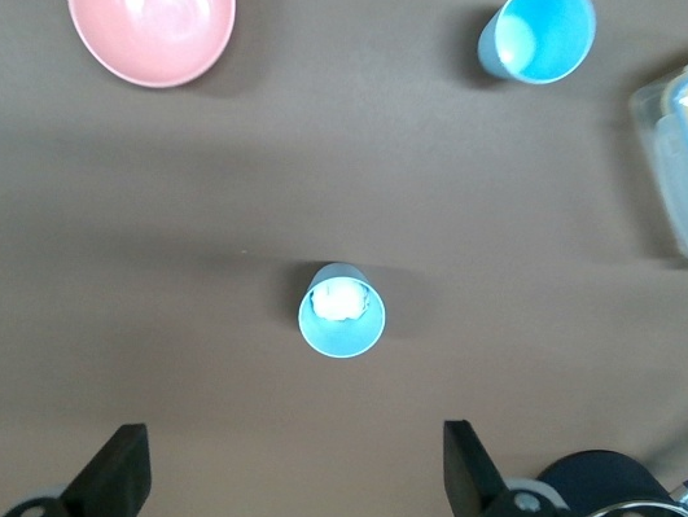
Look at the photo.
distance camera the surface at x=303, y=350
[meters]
0.541
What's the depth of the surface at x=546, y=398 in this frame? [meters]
0.568
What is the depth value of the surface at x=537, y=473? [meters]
0.596
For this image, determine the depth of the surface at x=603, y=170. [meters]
0.497
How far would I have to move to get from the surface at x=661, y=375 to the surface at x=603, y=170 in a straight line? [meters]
0.246
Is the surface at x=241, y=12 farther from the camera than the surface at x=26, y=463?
Nope
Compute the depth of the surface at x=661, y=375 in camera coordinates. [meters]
0.564
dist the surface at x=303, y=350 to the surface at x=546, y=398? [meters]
0.277
